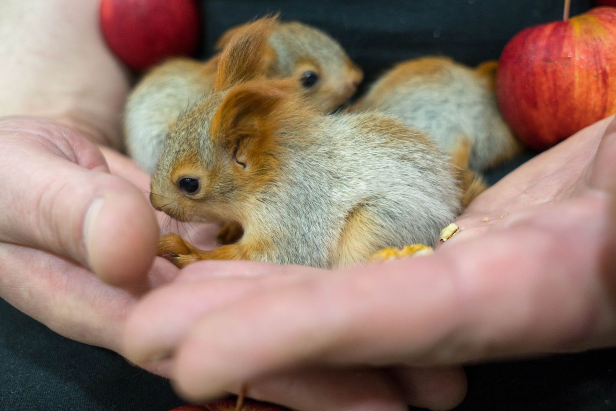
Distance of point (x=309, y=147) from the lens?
19.7 cm
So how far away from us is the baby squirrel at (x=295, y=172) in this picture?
19.4 cm
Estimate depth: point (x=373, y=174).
19.0 cm
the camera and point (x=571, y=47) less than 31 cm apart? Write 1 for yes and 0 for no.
1
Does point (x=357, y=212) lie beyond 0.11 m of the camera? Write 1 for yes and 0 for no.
1
